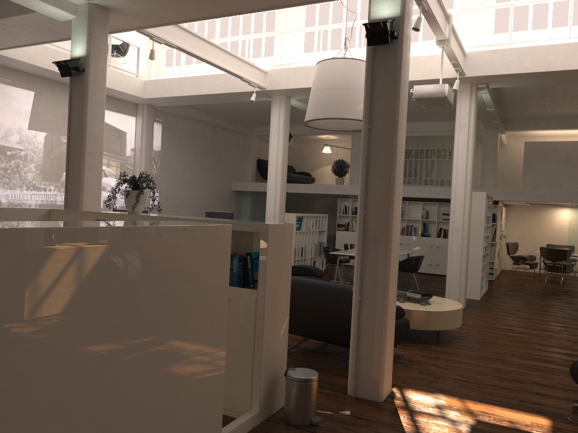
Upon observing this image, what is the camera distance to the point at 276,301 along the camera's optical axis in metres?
4.97

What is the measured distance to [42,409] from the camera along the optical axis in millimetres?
2642

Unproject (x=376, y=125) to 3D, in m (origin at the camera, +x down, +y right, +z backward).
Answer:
(-1.00, 0.96, -5.49)

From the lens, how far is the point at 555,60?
9677mm

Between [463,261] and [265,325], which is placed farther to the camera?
[463,261]

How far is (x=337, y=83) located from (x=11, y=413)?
738 cm

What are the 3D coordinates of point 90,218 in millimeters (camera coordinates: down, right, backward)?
(23, -2296, -5792)

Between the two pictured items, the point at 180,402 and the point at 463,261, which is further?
the point at 463,261

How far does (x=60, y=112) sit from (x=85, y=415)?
466 inches

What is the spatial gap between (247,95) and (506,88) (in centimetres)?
662

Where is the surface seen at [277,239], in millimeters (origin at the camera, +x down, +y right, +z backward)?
(229, -113, -4903)

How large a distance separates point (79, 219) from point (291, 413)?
3.28m

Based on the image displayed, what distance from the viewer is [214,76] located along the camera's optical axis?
43.6 feet

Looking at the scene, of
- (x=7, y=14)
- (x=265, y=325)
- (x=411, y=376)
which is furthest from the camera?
(x=7, y=14)

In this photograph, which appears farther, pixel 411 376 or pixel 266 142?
pixel 266 142

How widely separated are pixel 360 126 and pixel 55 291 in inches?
292

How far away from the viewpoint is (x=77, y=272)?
2.79 m

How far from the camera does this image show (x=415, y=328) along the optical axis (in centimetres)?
790

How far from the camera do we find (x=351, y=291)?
621cm

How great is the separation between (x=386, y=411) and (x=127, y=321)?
320 cm

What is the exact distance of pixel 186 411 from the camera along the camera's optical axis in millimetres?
3756

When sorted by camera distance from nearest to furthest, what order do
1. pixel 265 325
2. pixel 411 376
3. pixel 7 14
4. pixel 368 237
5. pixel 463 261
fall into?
pixel 265 325, pixel 368 237, pixel 411 376, pixel 7 14, pixel 463 261

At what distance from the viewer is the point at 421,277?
53.9ft
